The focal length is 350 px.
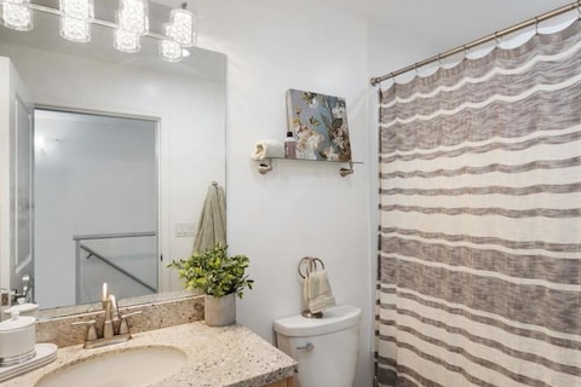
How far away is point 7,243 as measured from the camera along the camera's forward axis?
1161 millimetres

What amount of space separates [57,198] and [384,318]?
1.61 meters

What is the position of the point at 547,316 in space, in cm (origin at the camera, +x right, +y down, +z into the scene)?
(92, 44, 121)

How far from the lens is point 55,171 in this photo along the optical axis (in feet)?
4.13

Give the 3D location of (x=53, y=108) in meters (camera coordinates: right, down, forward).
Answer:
(-0.84, -0.30, 1.27)

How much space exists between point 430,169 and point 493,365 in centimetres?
87

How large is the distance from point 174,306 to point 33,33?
3.61 ft

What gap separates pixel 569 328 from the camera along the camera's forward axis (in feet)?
3.80

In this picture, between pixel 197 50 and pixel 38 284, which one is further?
pixel 197 50

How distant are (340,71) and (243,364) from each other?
1506mm

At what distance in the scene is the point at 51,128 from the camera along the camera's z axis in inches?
49.9

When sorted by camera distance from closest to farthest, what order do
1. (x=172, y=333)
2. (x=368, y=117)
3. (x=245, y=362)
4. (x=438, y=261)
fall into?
1. (x=245, y=362)
2. (x=172, y=333)
3. (x=438, y=261)
4. (x=368, y=117)

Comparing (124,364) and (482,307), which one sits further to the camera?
(482,307)

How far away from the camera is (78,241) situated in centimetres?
127

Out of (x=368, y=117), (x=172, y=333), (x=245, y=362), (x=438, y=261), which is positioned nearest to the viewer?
(x=245, y=362)

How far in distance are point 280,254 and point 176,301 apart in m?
0.51

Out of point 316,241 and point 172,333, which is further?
point 316,241

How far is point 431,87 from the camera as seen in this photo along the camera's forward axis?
1669 millimetres

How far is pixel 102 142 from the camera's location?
1343 mm

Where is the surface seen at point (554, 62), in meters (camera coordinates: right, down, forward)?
(0.94, -0.47, 1.24)

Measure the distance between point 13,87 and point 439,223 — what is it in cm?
174

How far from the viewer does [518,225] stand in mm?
1308

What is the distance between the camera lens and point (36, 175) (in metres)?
1.23
